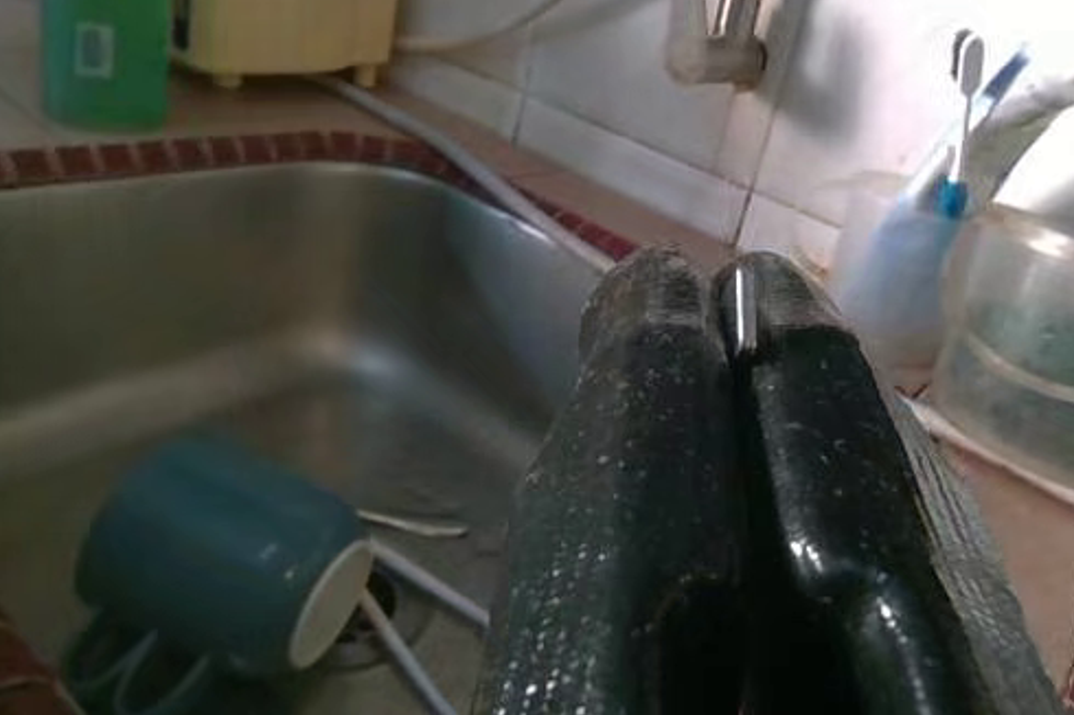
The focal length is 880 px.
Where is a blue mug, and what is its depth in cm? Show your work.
Location: (218, 564)
Edge pixels: (86, 535), (316, 658)
Apparent span = √((316 − 86)² + (658 − 535)²) = 261 px
Real span ≈ 10.9 cm
Distance = focal length × real span ÷ apparent span = 880 × 10.9 ÷ 261 = 36.8 cm
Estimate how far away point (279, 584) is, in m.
0.361
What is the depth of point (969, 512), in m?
0.064
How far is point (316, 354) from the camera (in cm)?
57.1
